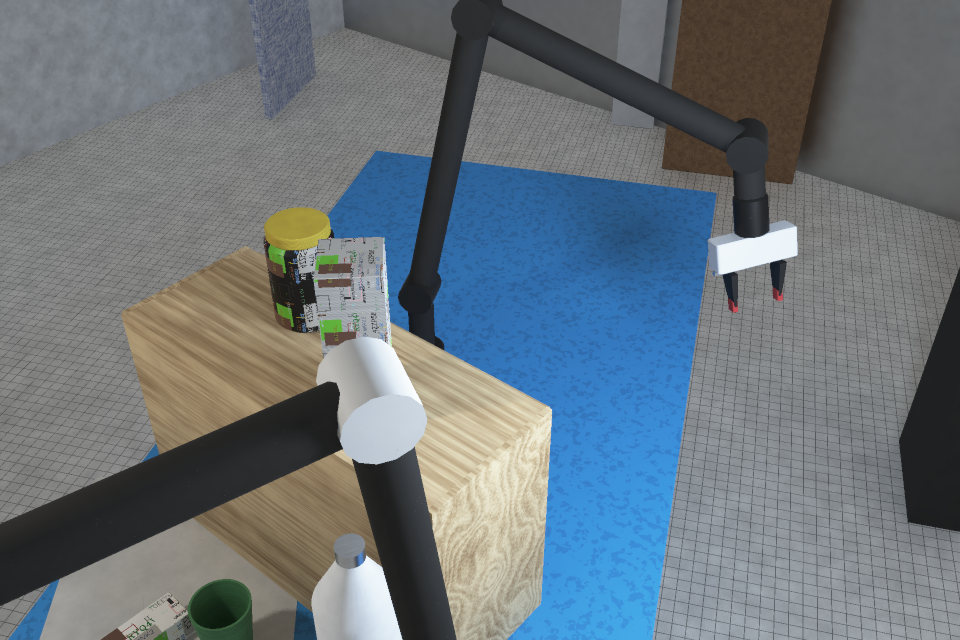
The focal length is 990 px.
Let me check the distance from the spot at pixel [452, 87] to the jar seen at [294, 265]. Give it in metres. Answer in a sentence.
The distance is about 0.37m.
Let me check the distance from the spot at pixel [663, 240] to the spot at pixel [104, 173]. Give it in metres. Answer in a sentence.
The distance is about 2.55m.
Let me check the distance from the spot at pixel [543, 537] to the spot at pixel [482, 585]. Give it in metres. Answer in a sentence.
The distance is about 0.12m.
